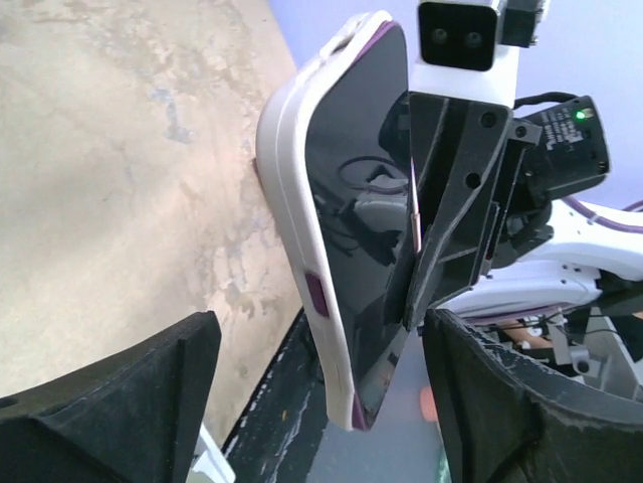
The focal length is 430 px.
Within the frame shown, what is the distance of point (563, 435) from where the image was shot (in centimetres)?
6.2

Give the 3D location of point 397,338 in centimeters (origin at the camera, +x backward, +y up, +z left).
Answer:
(-18.5, -4.2, -3.3)

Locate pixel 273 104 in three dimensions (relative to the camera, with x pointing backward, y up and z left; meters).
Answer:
(-0.090, 0.028, 0.010)

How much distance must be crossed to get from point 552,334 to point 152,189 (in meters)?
0.826

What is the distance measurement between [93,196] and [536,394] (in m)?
0.336

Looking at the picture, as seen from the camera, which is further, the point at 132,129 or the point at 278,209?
the point at 132,129

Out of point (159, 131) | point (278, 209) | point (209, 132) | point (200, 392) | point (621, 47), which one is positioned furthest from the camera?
point (621, 47)

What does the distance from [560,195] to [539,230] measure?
59 mm

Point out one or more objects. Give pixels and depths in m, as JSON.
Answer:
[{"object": "phone", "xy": [355, 231], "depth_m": 0.123}]

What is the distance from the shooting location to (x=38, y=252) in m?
0.287

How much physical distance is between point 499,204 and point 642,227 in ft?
0.927

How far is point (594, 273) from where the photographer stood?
47.3cm

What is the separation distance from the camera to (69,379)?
0.091m

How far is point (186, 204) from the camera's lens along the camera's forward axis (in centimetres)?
41.3

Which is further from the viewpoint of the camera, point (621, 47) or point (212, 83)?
point (621, 47)

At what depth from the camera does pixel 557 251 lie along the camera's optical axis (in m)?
0.391

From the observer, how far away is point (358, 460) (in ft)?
1.831

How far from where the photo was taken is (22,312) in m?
0.269
